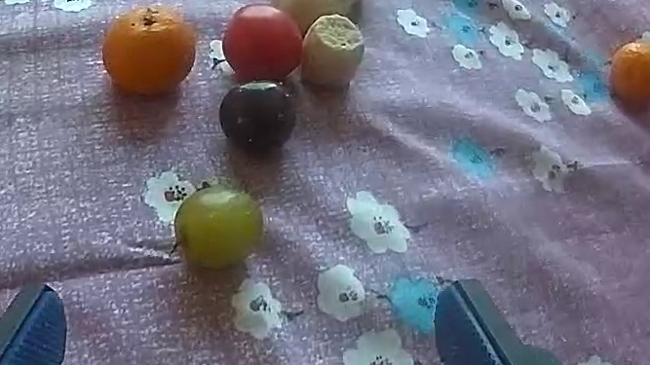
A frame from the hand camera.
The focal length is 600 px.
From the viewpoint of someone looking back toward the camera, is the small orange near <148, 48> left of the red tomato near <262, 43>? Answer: no
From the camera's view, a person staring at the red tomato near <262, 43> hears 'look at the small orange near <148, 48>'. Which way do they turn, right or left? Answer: left
